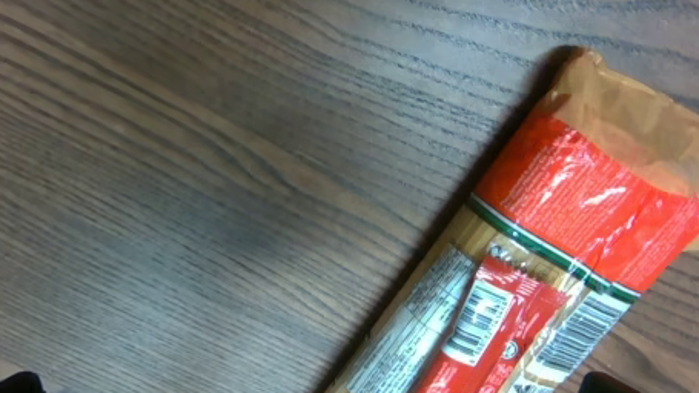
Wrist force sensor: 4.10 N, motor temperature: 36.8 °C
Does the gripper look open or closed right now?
Open, tips wide apart
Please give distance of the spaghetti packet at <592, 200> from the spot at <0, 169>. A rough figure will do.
Approx. 239 mm.
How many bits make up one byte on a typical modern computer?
Eight bits
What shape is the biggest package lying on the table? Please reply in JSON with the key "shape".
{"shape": "long and roughly rectangular"}
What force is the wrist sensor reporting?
The wrist sensor is reporting a force of 4.10 N.
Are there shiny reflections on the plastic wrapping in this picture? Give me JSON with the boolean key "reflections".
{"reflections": true}
